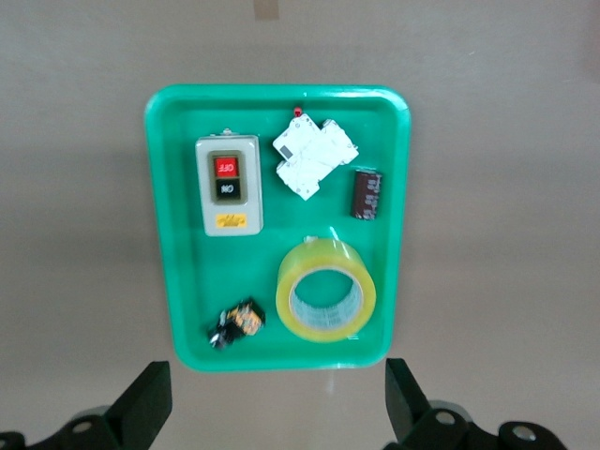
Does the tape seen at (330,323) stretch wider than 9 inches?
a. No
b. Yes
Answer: a
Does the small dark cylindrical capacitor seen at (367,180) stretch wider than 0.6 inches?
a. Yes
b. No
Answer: a
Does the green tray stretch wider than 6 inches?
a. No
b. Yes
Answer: b
